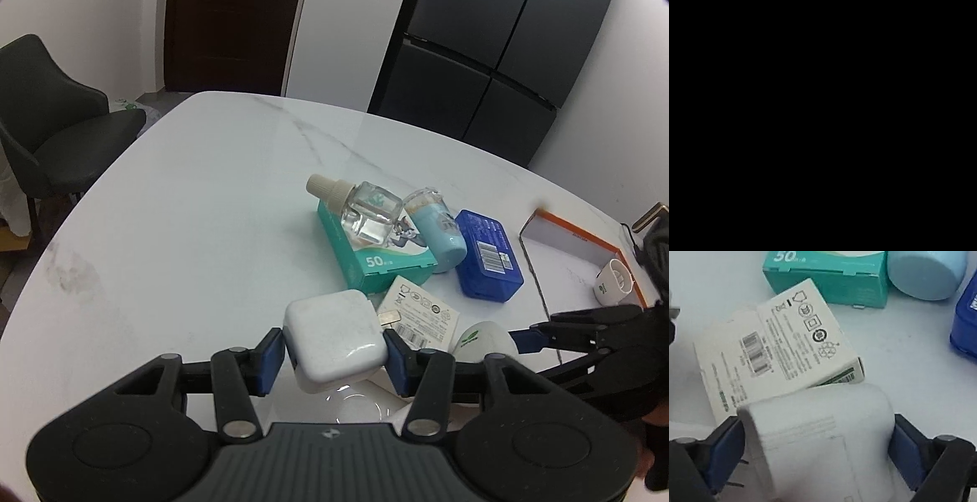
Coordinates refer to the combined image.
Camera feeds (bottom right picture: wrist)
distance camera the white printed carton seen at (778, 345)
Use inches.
6.9 in
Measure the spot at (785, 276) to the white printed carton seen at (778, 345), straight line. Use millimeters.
46 mm
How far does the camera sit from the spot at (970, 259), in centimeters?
20.1 cm
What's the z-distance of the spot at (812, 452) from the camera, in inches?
4.6 in
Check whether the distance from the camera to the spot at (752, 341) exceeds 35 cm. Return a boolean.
false
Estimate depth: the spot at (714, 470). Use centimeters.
9.7 cm
